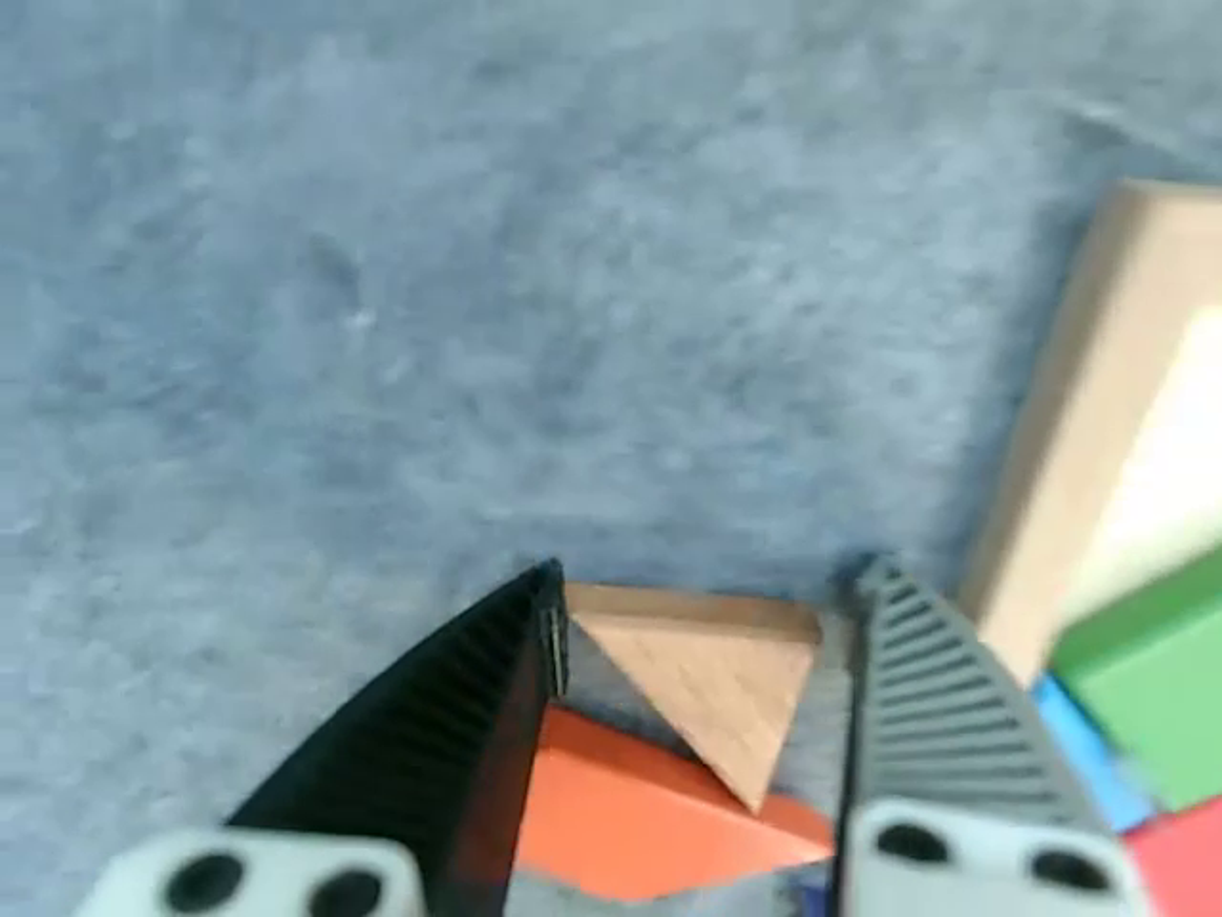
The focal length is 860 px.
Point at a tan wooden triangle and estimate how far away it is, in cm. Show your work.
Position in the image: (707, 677)
Endpoints: (654, 707), (771, 598)
Size in the image = √((771 - 654)² + (707 - 598)²) = 160 px
Actual size ≈ 2.2 cm
Depth = focal length × actual size / size in the image = 860 × 2.2 / 160 = 11.8 cm
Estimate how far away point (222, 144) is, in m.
0.09
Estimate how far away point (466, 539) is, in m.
0.11
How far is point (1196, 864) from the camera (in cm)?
13.3
